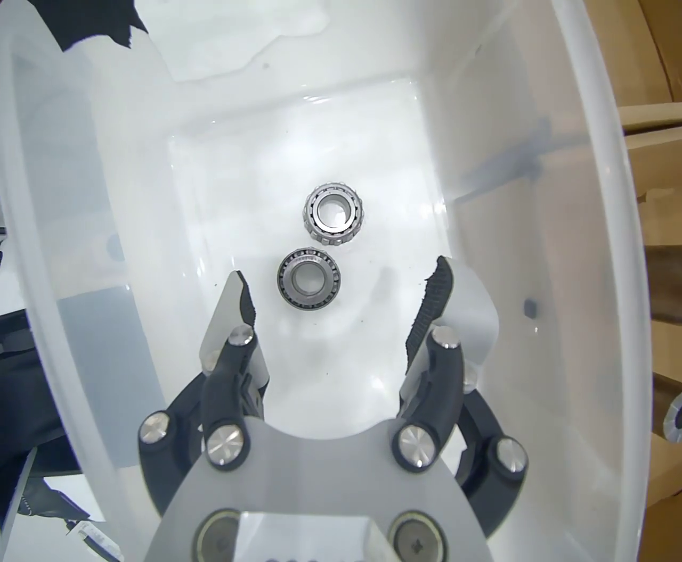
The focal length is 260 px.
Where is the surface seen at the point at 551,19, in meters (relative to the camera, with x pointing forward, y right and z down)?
(0.072, 0.072, -0.083)

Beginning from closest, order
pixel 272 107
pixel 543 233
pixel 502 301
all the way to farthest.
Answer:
pixel 543 233 < pixel 502 301 < pixel 272 107

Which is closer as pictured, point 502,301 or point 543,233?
point 543,233

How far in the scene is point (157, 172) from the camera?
0.532ft

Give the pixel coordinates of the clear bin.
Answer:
(534, 158)

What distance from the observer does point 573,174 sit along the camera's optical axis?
8.2 cm

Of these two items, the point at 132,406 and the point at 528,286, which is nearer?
the point at 528,286

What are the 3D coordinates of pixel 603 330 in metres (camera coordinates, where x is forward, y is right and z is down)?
(0.084, 0.097, 0.022)

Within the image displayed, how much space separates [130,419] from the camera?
17.2 centimetres

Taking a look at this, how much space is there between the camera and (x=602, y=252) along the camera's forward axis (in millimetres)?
79

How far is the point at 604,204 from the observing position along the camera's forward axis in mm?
75

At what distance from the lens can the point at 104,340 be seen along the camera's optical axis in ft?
0.55

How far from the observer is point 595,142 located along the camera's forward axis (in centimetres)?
7.3

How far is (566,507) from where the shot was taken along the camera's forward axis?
11.4 centimetres

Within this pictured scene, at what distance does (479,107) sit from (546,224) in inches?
2.55

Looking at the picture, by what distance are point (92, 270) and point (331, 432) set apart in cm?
19.7

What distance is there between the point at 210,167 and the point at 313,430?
0.625 feet

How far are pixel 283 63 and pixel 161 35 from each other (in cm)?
10.6
